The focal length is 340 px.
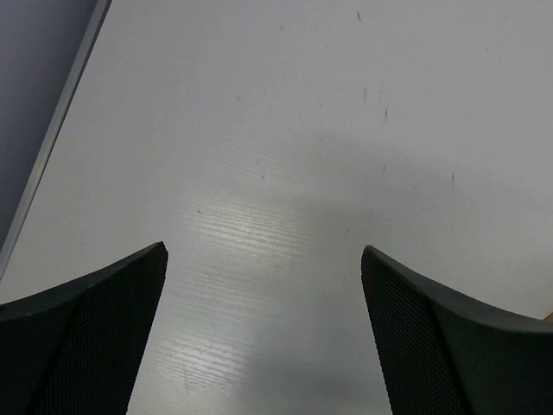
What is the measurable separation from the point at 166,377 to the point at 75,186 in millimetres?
189

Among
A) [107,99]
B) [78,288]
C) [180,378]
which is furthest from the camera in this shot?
[107,99]

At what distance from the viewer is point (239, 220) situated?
0.303 meters

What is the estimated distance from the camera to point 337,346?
0.921 feet

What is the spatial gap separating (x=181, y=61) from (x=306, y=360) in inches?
11.89

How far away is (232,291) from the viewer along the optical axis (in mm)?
291

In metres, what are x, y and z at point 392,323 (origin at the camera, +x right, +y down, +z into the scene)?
(0.037, 0.036, 0.106)

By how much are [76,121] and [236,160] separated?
0.161 m

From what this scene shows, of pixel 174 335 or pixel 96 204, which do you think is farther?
pixel 96 204

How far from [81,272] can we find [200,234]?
10.9 cm

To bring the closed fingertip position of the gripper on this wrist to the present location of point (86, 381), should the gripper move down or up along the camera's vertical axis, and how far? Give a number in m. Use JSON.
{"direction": "down", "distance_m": 0.029}

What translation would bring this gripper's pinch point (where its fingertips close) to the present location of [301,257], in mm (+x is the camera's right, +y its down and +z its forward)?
(29, 24, 147)

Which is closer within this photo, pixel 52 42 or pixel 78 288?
pixel 78 288

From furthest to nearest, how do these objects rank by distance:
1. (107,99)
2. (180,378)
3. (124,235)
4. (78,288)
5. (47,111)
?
(47,111) → (107,99) → (124,235) → (180,378) → (78,288)

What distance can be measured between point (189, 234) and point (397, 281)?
229 millimetres

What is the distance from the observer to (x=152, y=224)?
303 mm

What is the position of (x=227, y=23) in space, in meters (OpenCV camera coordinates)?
(-0.049, -0.190, 0.343)

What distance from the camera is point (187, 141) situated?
1.045 feet

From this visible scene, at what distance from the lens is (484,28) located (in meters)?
0.339

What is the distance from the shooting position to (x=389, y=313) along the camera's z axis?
0.356 feet

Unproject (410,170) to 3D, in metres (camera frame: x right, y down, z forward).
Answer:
(0.125, -0.036, 0.310)

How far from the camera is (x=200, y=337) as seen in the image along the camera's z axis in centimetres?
28.3

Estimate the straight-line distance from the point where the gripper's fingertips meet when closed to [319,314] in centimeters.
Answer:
16.0

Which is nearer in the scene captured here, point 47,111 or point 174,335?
point 174,335

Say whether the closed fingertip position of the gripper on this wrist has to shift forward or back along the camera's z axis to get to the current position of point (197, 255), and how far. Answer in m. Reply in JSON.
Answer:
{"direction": "forward", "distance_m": 0.148}

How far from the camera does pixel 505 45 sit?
0.335m

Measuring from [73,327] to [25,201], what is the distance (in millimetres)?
300
